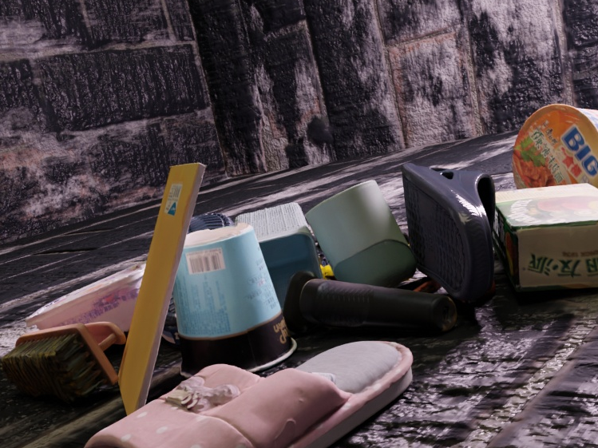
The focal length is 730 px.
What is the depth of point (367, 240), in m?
0.726
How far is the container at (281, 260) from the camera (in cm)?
82.1
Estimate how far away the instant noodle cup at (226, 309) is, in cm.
66.3
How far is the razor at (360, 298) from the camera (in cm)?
66.7
